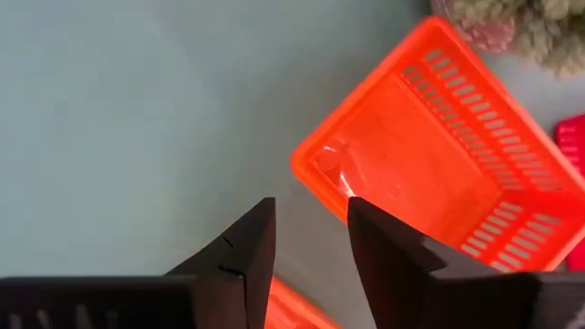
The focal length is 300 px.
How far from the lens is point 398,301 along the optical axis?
2.74 inches

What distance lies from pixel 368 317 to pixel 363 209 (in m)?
0.162

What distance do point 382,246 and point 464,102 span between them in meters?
0.148

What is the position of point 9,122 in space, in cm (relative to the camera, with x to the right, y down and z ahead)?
(-18.4, -2.7, 19.4)

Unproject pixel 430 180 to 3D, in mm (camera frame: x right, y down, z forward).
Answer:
(100, 11, 219)

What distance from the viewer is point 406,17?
8.47 inches

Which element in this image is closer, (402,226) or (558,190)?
(402,226)

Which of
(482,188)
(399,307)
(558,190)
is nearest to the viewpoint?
(399,307)

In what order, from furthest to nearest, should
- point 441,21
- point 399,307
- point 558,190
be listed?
point 558,190
point 441,21
point 399,307

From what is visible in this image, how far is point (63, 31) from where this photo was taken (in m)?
0.196

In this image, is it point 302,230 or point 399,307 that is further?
point 302,230

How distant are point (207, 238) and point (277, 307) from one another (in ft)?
0.220

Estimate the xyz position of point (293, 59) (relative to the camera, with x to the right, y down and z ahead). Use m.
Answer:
(0.001, -0.073, 0.209)

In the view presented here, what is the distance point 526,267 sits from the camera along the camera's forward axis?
185 mm

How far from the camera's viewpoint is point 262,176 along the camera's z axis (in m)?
0.209

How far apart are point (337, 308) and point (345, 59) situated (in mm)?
176

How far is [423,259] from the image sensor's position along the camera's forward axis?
62mm

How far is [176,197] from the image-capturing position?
204mm

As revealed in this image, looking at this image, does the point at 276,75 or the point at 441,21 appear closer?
the point at 441,21

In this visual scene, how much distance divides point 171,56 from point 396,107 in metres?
0.158

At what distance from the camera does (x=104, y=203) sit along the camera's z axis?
0.201 metres

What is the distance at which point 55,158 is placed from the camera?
19.7cm

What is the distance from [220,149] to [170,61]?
0.067 m
